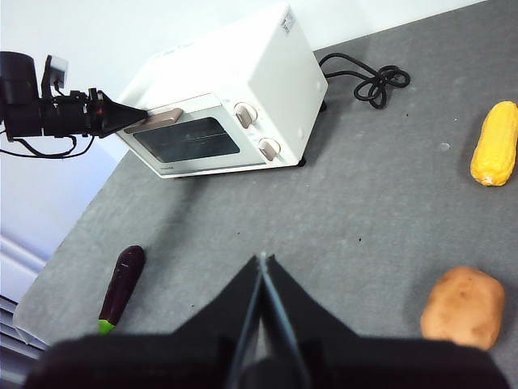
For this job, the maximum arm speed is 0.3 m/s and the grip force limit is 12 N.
1. Forward distance along the tool axis, fingertips to the oven at <235, 97>?
approx. 42.6cm
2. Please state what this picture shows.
The picture shows a robot arm at the door of a white toaster oven on a grey table, with several food-like items lying nearby.
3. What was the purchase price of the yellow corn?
The photo cannot show this.
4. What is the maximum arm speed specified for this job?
The maximum arm speed is 0.3 m/s.
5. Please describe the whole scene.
A grey tabletop holds a white toaster oven with a coiled black cord behind it, and a black robot arm reaches in from the left towards the oven's door. A dark eggplant, a yellow ear of corn and a rounded orange-brown item are spread out on the table. Part of a dark gripper is visible at the bottom edge of the view.
